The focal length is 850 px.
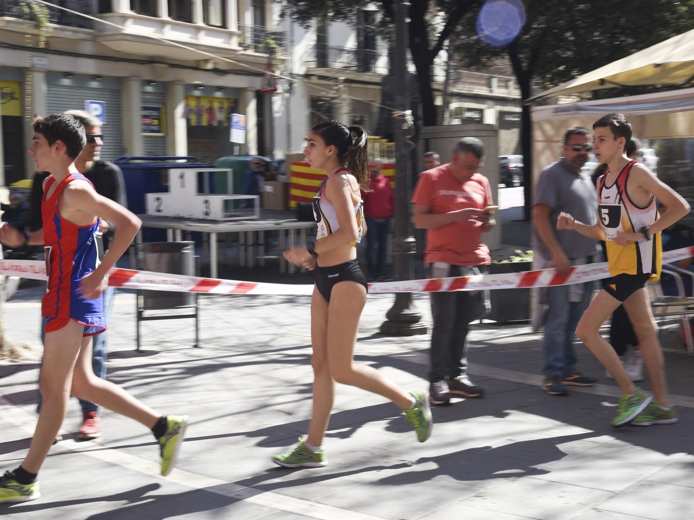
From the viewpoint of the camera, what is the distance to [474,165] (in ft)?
18.9

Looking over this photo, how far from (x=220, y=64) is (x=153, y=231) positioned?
17140 mm

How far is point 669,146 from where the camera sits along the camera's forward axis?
380 inches

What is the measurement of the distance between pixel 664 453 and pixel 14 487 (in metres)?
3.41

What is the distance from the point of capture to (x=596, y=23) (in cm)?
1995

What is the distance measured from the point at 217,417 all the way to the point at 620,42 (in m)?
17.4

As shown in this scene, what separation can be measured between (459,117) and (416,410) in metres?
44.7

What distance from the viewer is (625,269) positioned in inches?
203

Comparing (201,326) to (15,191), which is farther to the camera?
(15,191)

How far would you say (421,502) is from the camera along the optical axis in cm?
405

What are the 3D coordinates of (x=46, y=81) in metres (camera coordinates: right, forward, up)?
(-9.36, 26.45, 5.56)

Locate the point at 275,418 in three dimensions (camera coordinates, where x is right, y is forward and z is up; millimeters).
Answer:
(-466, 5587, -1041)

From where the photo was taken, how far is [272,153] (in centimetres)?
3534

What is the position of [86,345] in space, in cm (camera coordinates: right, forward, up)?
(-129, 418, -42)

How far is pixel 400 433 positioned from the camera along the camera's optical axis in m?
5.22

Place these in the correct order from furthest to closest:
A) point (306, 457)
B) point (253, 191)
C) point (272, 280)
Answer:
point (253, 191)
point (272, 280)
point (306, 457)

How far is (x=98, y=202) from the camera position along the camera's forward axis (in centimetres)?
392

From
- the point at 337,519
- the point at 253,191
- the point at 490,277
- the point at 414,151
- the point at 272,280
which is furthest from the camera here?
the point at 253,191

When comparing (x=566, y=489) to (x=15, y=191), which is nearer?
(x=566, y=489)

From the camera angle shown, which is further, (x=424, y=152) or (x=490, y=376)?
(x=424, y=152)

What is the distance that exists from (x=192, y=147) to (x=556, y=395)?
27.5 meters

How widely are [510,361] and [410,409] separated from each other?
9.24ft

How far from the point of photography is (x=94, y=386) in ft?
13.8
